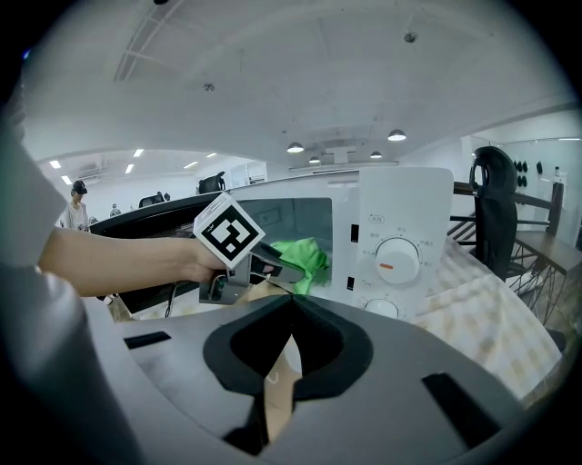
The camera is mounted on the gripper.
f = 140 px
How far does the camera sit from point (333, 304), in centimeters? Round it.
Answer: Relative to the camera, point (333, 304) sits at a depth of 8 cm.
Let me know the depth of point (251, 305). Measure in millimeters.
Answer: Seen from the camera, point (251, 305) lies at a depth of 81 mm.
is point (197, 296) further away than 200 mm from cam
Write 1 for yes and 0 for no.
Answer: 1
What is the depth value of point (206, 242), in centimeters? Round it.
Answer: Seen from the camera, point (206, 242) lies at a depth of 15 cm.
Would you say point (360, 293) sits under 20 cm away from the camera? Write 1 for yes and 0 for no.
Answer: 1
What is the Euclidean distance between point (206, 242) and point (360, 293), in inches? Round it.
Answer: A straight line from point (206, 242) to point (360, 293) would be 8 in long.
